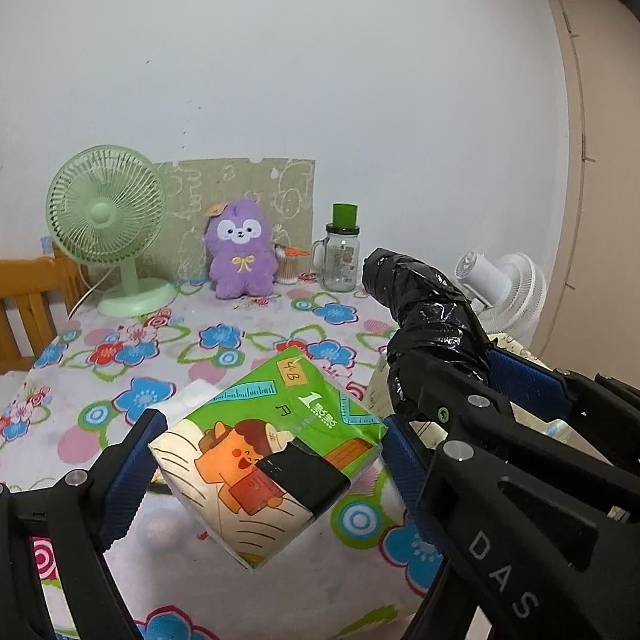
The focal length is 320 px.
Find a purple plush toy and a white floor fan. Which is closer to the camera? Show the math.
Purple plush toy: pixel (237, 237), depth ≈ 62.7 cm
White floor fan: pixel (508, 289), depth ≈ 69.0 cm
Compare the depths: 62.7 < 69.0
Closer: purple plush toy
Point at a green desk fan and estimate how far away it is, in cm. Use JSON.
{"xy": [105, 198], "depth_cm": 42.7}
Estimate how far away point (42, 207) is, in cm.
58.6
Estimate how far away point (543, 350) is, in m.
0.977
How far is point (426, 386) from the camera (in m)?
0.096
